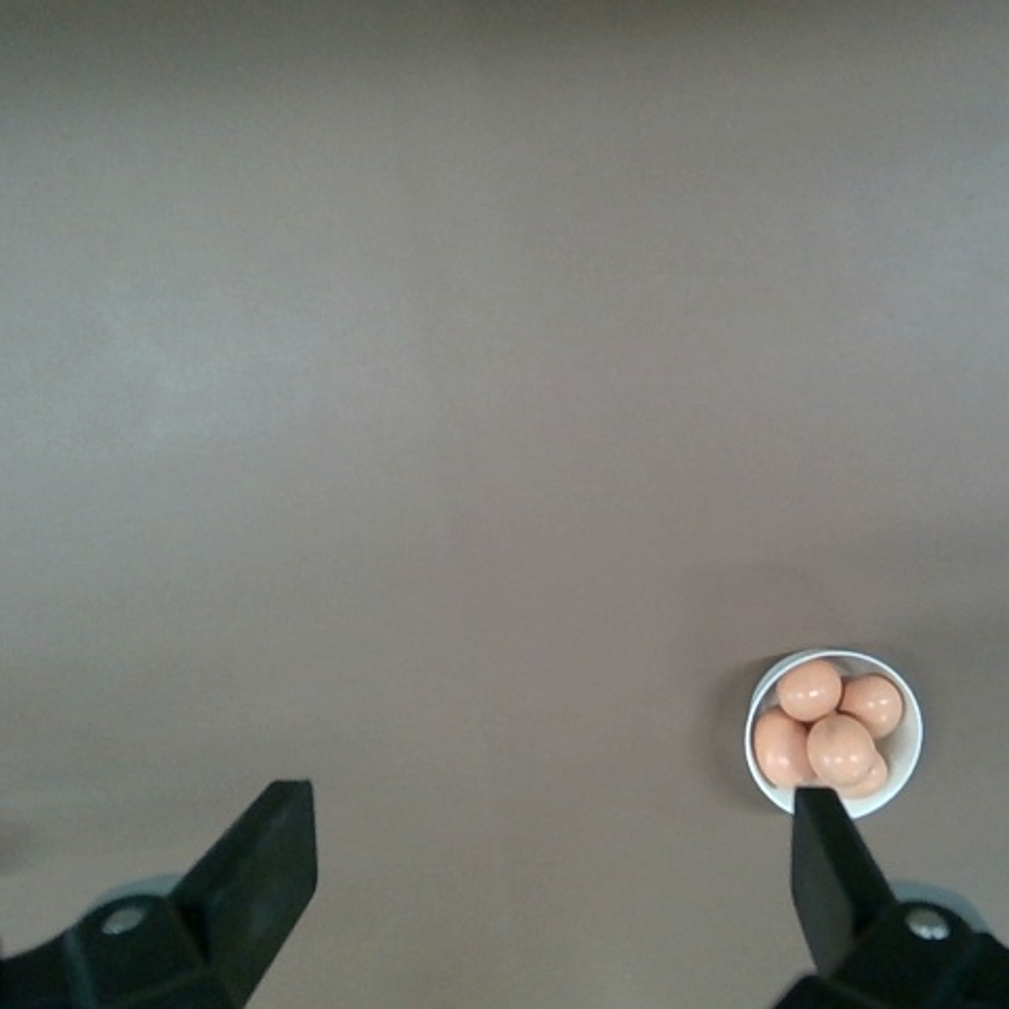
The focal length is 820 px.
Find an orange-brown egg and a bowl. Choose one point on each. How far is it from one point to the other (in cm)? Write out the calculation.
Orange-brown egg: pixel (780, 736), depth ~ 53.4 cm
Bowl: pixel (900, 747), depth ~ 53.6 cm
Offset across the image ~ 8.0 cm
Depth offset = 53.6 - 53.4 = 0.2 cm
Straight-line distance = sqrt(offset across the image**2 + depth offset**2) = sqrt(8.0**2 + 0.2**2) = 8.0 cm
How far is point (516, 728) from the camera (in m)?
0.576
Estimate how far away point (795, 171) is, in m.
0.534
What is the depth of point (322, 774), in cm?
57.8
